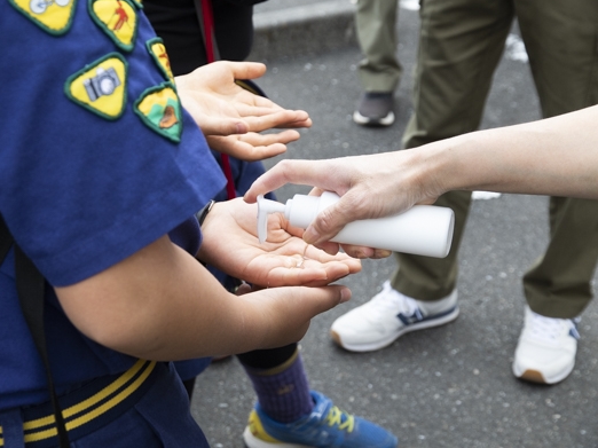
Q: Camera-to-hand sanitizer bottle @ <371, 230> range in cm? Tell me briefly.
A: 113.0 centimeters or so.
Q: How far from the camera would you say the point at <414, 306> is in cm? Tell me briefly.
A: Looks like 204.1 centimeters.
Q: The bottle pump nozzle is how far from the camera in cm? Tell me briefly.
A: 116.6 centimeters, roughly.
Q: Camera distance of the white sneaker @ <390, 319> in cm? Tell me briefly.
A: I'd say 203.0 centimeters.
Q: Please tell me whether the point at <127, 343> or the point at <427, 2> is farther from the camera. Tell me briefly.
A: The point at <427, 2> sits farther back.
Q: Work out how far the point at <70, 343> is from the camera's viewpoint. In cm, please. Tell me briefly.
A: The camera is 100.4 centimeters from the point at <70, 343>.
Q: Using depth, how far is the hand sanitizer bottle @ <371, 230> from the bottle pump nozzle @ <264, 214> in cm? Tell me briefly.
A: Around 10.4 centimeters.
